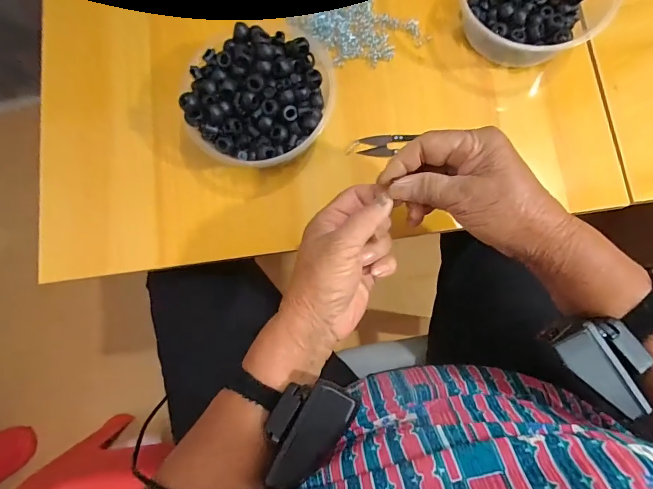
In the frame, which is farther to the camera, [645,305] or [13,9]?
[13,9]

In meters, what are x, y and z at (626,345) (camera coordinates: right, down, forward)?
(0.179, 0.061, 0.229)

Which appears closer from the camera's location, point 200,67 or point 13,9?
point 200,67

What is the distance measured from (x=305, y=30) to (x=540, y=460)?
420 millimetres

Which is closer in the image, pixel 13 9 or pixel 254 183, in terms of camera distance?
pixel 254 183

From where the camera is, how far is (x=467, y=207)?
0.259 m

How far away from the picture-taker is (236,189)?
0.399 metres

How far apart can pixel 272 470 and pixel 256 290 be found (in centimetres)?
23.7

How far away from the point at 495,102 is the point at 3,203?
1.299m

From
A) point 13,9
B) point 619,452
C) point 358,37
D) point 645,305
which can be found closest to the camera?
point 619,452

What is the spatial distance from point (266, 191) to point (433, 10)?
26.7cm

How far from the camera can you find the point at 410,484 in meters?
0.211

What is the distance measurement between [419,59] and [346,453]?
37.6 centimetres

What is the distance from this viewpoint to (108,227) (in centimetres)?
39.7

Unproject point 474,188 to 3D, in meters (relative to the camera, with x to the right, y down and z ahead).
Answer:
(0.099, -0.037, 0.257)

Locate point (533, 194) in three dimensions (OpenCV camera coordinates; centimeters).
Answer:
(13.8, -3.3, 25.5)

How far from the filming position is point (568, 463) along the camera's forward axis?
191 mm

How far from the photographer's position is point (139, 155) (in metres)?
0.411

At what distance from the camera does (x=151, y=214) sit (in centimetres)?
40.5

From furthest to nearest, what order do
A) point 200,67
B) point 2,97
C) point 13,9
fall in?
point 2,97
point 13,9
point 200,67

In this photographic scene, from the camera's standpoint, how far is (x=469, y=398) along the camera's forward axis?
281mm

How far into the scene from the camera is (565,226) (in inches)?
9.79

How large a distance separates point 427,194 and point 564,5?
0.282m
